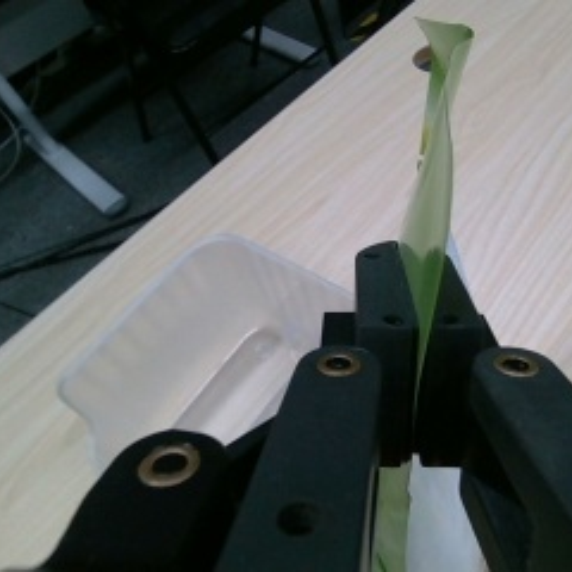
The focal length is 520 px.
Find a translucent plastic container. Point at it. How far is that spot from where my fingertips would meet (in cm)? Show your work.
Where the fingertips would meet: at (408, 295), depth ≈ 11.2 cm
Translucent plastic container: at (189, 368), depth ≈ 34.6 cm
Forward = object depth - fingertip depth = 34.6 - 11.2 = 23.4 cm
Right of the fingertips ≈ -12.5 cm
Down from the fingertips ≈ 5.3 cm
Total distance = √(forward² + right² + down²) = √(23.4² + (-12.5)² + 5.3²) = 27.1 cm
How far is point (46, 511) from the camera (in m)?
0.322
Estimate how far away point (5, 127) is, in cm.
173.0
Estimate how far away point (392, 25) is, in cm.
56.4
